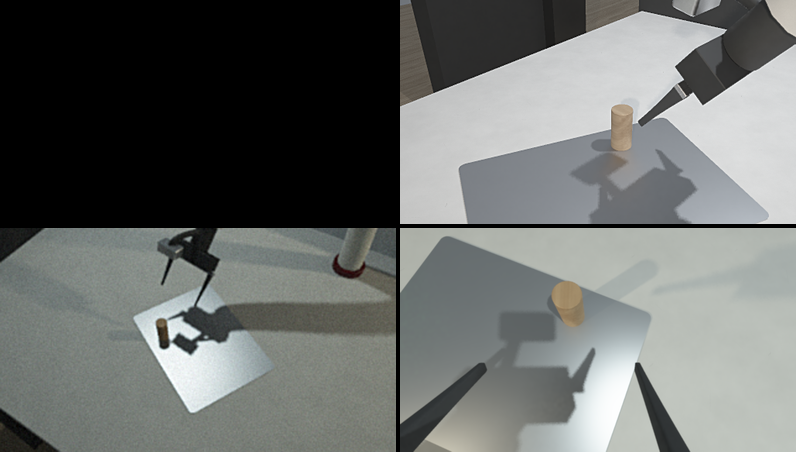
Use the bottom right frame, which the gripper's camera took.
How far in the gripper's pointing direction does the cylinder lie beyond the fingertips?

6.6 cm

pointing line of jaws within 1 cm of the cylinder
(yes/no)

no

